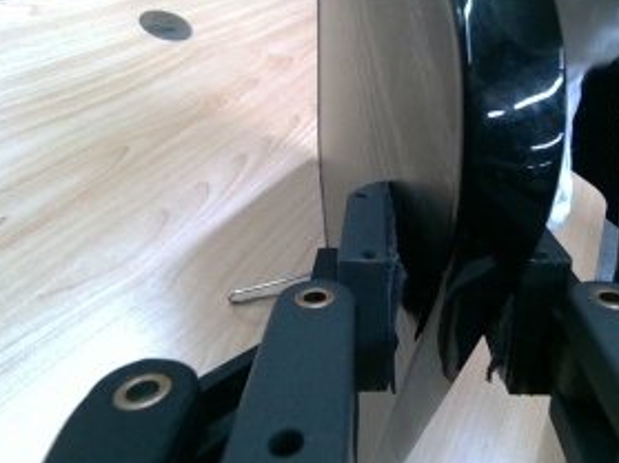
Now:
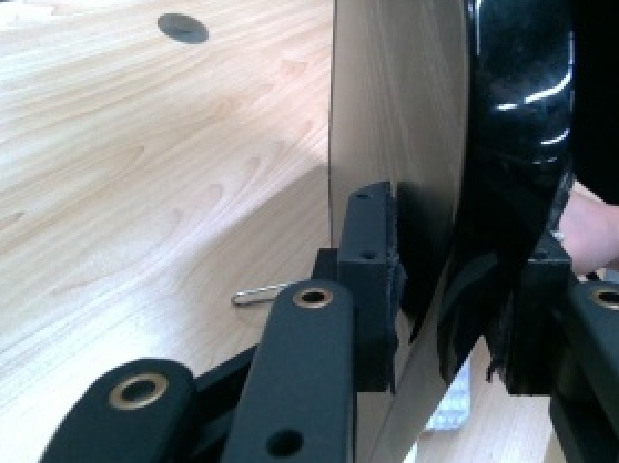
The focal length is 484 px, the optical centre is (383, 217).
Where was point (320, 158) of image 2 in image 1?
[309, 152]
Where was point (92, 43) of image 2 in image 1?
[72, 43]
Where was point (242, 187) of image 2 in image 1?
[230, 184]
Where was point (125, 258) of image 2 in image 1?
[112, 260]
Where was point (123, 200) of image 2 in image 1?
[108, 201]
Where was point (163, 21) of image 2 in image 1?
[144, 18]
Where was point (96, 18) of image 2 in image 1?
[76, 18]
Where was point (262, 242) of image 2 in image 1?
[251, 239]
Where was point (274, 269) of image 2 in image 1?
[263, 266]
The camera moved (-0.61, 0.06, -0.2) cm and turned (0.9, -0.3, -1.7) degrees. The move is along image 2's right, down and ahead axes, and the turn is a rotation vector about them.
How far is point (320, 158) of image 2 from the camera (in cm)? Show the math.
In image 1: (309, 152)
Lens distortion: small
With the camera's turn undone = (309, 152) rotated by (-0.9, 0.3, 1.7) degrees = (314, 158)
Shift in x = 314 − 320 = -6 px, too small to triangulate
Depth ≈ 45.5 cm
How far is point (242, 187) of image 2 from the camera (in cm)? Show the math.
In image 1: (230, 184)
Lens distortion: small
With the camera's turn undone = (230, 184) rotated by (-0.9, 0.3, 1.7) degrees = (234, 187)
Shift in x = 234 − 242 = -8 px, too small to triangulate
Depth ≈ 39.4 cm
